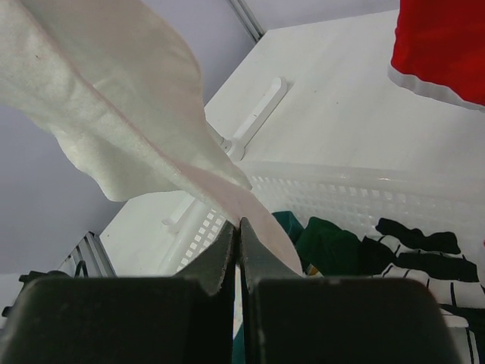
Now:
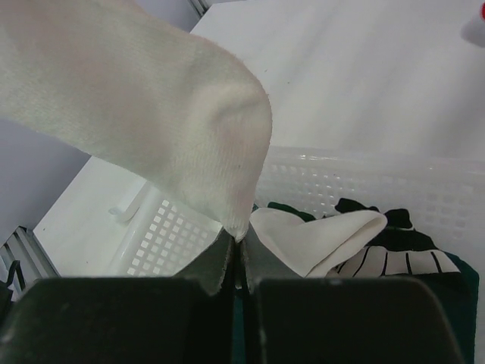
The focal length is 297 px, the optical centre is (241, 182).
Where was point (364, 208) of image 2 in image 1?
[406, 230]
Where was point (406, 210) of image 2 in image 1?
[452, 233]
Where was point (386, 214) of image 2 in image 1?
[430, 237]
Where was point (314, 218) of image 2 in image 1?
[357, 237]
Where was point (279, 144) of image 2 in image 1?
[324, 162]
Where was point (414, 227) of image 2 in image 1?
[461, 253]
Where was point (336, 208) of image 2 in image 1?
[376, 228]
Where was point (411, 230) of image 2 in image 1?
[459, 256]
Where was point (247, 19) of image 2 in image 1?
[299, 42]
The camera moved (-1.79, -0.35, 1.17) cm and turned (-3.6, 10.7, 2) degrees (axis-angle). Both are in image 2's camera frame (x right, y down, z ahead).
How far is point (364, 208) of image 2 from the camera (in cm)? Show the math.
Same point in image 1: (406, 230)
Lens distortion: small
Corrected for the turn = (406, 230) rotated by (3.6, -10.7, -2) degrees = (340, 204)
Disparity in x = 340 − 364 = -24 px
Pixels from centre = 340 − 241 = 99 px
Depth = (focal length × move right − pixels from centre × move ahead) ÷ disparity = (297 × (-1.79) − 99 × 1.17) ÷ (-24) = (-531.63 − 115.83) ÷ (-24) = -647.46 ÷ (-24) = 27.0 cm
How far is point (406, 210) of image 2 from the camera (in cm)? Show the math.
Same point in image 1: (452, 233)
Lens distortion: small
Corrected for the turn = (452, 233) rotated by (3.6, -10.7, -2) degrees = (377, 204)
Disparity in x = 377 − 406 = -29 px
Pixels from centre = 377 − 241 = 136 px
Depth = (focal length × move right − pixels from centre × move ahead) ÷ disparity = (297 × (-1.79) − 136 × 1.17) ÷ (-29) = (-531.63 − 159.12) ÷ (-29) = -690.75 ÷ (-29) = 23.8 cm
